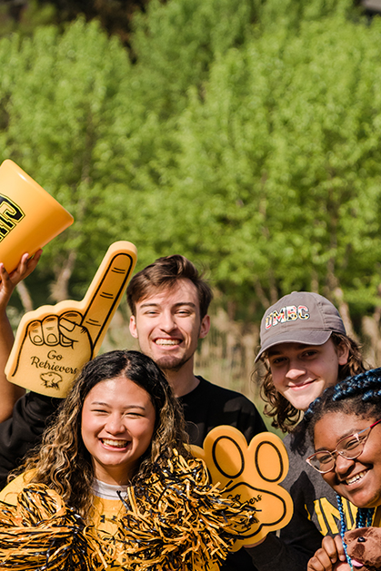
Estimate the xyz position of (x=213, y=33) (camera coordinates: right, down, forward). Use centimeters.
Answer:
(54, -610, 2503)

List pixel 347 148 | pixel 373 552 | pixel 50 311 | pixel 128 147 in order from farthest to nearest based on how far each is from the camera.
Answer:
1. pixel 128 147
2. pixel 347 148
3. pixel 50 311
4. pixel 373 552

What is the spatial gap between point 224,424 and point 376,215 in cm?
1472

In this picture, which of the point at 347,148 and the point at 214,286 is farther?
the point at 214,286

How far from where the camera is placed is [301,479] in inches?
113

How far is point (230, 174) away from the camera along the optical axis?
18.5 metres

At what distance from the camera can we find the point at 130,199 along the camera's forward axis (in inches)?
834

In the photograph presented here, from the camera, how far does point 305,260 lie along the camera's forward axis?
18644mm

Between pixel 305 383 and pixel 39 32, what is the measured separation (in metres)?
22.0

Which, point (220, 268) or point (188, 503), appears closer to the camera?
point (188, 503)

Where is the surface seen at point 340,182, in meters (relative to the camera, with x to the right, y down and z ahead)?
(2.55, -1.75, 17.66)

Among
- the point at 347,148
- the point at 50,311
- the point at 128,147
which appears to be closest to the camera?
the point at 50,311

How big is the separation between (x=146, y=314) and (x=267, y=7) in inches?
900

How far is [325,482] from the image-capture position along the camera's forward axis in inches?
110

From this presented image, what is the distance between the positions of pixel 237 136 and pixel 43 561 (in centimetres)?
1667

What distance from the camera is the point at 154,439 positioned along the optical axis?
2486mm

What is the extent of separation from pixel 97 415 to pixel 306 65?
1736cm

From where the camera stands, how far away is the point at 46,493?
234 cm

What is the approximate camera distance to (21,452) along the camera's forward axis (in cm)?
283

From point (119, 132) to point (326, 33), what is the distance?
470 centimetres

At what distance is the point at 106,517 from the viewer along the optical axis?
7.95 feet

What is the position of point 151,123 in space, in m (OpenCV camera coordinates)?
(-0.87, -3.58, 22.69)

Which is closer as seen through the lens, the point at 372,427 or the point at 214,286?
the point at 372,427
